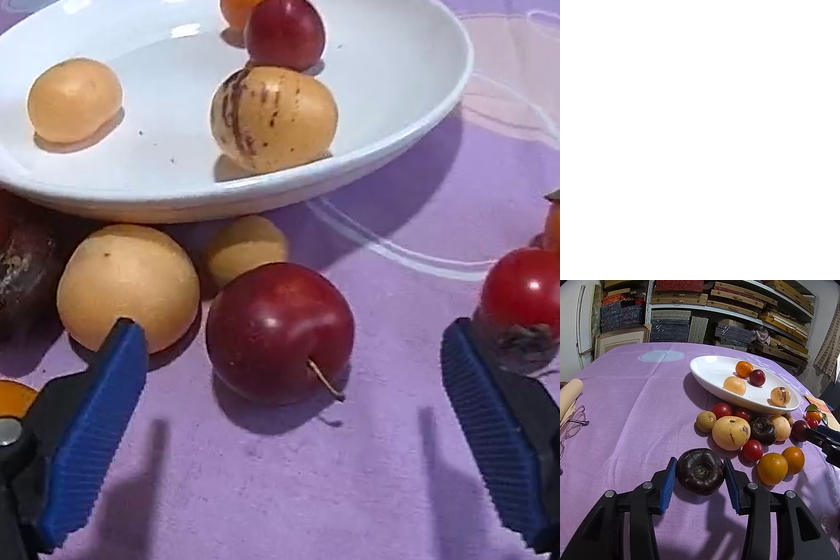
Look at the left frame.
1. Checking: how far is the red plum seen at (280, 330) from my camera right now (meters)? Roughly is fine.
Approx. 0.13m.
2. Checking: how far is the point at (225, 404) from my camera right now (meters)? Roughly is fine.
Approx. 0.16m.
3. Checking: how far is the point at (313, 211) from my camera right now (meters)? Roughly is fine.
Approx. 0.21m.
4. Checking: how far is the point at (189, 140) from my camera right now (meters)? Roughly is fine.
Approx. 0.22m.
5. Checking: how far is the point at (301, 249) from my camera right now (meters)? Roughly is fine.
Approx. 0.19m.
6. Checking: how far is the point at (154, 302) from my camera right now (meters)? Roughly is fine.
Approx. 0.16m.
